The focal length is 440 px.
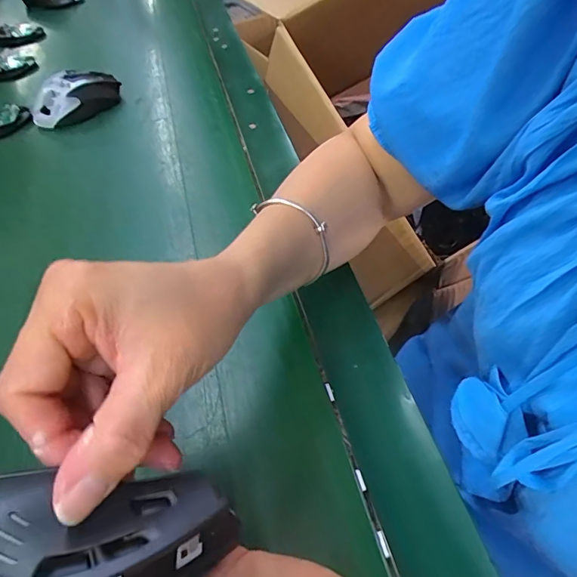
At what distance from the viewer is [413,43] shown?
275 mm

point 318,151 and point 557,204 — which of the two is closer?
point 557,204

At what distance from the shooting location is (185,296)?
0.175 metres

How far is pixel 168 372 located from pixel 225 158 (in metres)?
0.376

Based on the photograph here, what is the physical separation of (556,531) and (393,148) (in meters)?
0.237

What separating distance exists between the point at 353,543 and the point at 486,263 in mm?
205

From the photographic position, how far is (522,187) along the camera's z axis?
0.706 ft

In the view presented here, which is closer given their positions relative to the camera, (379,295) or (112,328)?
(112,328)

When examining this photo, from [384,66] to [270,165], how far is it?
20.4cm

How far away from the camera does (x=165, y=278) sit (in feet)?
0.573

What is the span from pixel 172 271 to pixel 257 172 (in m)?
0.301

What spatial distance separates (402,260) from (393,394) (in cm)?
23.3

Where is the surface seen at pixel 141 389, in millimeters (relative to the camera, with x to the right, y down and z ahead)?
(-52, 36, 156)

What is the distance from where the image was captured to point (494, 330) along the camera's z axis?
243 mm

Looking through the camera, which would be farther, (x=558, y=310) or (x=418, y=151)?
(x=418, y=151)

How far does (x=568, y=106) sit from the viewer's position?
0.187 m

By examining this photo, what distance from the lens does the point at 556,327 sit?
20.2cm

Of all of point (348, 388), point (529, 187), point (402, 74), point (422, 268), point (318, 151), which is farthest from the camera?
point (422, 268)

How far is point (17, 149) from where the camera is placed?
1.688ft

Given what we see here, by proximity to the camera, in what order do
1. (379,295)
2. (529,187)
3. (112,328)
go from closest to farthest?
(112,328) < (529,187) < (379,295)

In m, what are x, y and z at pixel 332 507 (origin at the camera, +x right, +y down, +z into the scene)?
(0.031, 0.154, 0.311)

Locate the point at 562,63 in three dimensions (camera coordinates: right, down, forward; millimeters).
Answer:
(119, -98, 192)

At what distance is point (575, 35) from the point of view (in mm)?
185
